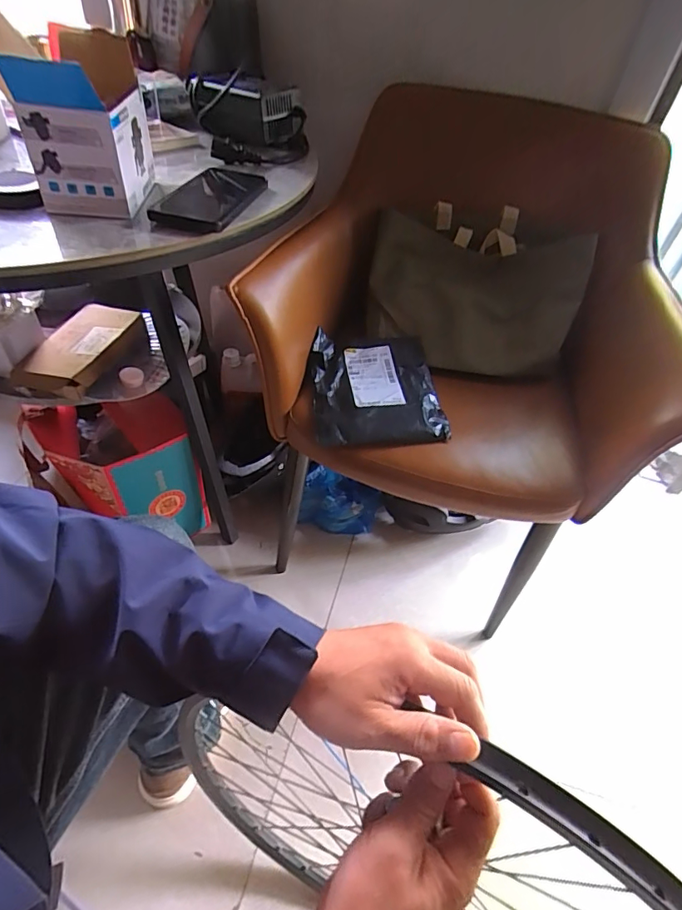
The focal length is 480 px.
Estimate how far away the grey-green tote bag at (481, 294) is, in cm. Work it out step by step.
Edges: (368, 276), (582, 302)
Physical size ~ 35.9 cm
Apparent size = sqrt((582 - 368)**2 + (302 - 276)**2) = 216 px
Depth = focal length * physical size / apparent size = 480 * 35.9 / 216 = 79.8 cm
